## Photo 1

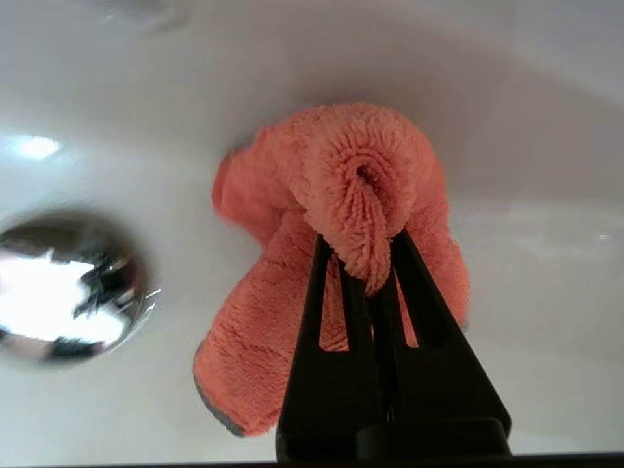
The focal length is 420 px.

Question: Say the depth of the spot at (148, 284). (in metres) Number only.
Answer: 0.194

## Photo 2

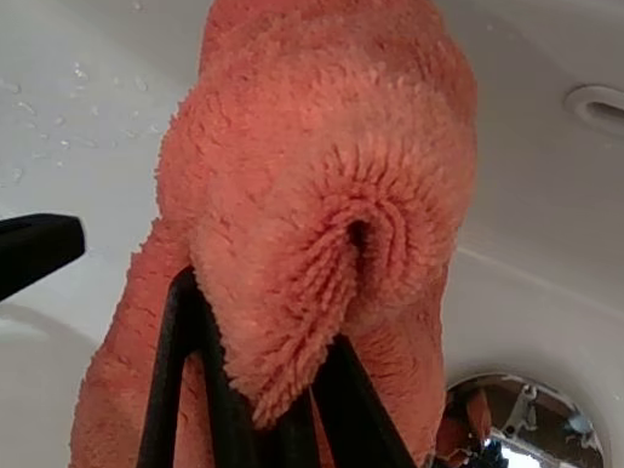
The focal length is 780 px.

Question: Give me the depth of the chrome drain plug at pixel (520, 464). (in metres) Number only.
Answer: 0.279

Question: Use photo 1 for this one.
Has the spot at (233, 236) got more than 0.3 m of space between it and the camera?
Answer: No

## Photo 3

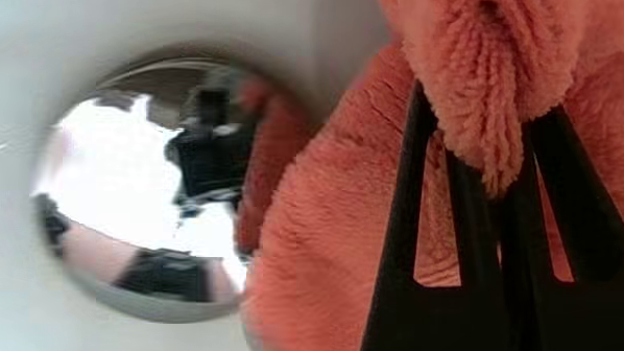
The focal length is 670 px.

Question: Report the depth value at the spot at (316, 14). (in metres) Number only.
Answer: 0.157

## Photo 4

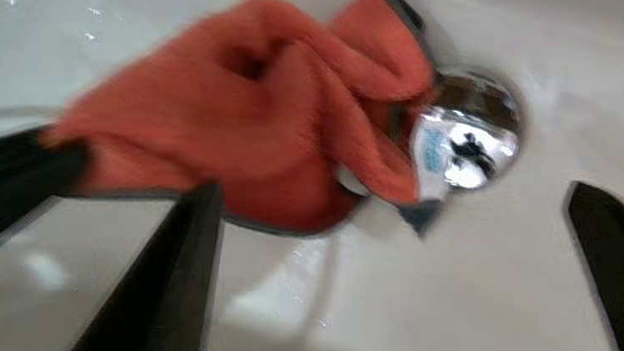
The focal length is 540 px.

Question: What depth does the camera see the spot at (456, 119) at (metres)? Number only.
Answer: 0.279

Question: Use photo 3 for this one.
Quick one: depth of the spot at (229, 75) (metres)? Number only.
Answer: 0.164

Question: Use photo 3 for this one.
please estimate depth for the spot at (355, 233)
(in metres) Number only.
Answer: 0.132

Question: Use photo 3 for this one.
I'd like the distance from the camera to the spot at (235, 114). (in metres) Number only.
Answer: 0.166

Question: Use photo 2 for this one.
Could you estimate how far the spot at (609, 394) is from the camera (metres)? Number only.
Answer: 0.280

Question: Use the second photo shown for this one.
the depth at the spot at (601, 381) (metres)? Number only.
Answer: 0.280

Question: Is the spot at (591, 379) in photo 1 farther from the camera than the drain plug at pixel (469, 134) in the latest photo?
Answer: No

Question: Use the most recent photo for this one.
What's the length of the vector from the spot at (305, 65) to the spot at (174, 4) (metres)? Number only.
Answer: 0.134

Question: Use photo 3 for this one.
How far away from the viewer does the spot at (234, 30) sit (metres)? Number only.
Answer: 0.161

